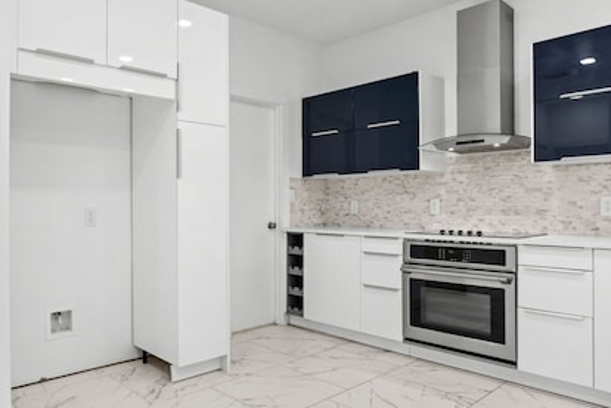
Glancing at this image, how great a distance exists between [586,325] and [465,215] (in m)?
1.30

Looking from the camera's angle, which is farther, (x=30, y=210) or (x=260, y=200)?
(x=260, y=200)

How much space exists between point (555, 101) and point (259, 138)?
235 centimetres

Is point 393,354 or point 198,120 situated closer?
point 198,120

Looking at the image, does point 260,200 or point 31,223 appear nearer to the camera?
point 31,223

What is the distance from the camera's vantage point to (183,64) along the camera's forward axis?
2965 mm

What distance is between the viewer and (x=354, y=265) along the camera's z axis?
12.9 feet

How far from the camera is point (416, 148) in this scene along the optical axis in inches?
150

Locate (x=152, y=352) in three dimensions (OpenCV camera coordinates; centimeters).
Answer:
(-101, 98, 314)

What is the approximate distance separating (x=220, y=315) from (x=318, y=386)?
0.76 metres

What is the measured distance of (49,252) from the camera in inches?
117

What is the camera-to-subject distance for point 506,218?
12.2ft

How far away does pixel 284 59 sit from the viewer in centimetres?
458

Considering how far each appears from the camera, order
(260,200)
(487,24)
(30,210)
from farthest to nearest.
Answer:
1. (260,200)
2. (487,24)
3. (30,210)

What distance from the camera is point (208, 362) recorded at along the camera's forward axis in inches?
125

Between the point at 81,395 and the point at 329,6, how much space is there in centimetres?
333

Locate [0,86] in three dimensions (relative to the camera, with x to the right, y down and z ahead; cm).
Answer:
(-141, -54, 214)

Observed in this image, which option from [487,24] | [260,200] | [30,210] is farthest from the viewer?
[260,200]

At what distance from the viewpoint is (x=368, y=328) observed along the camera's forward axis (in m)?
3.83

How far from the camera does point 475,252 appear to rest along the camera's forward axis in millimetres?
3277

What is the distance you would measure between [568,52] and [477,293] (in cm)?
159

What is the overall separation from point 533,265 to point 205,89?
2263mm

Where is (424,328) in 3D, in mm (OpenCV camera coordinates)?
(824, 878, 3524)
